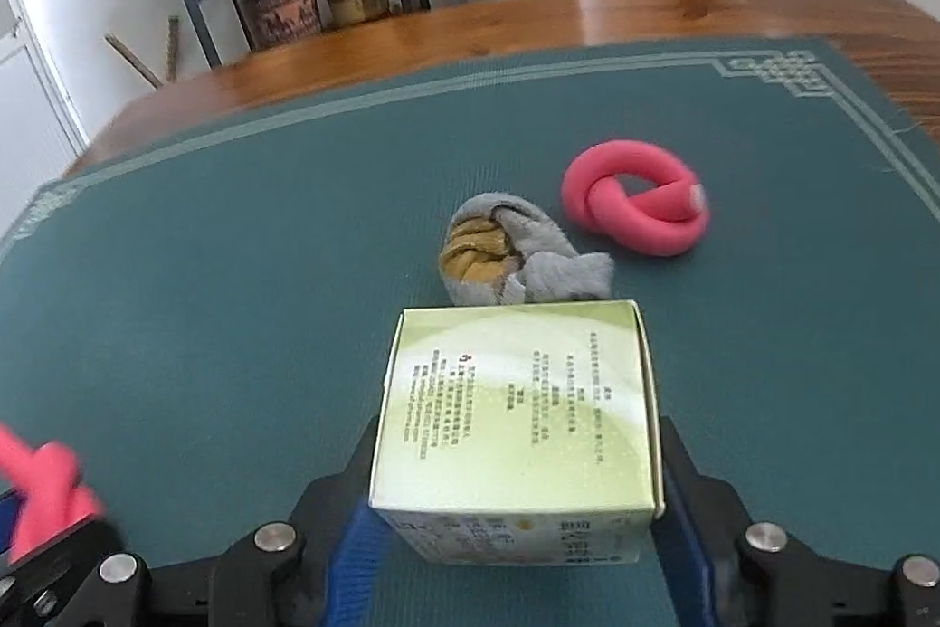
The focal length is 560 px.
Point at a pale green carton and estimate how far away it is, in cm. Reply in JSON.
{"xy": [517, 447], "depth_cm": 9.2}
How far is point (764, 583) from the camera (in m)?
0.067
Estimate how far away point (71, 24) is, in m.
1.345
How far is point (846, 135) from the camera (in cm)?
26.6
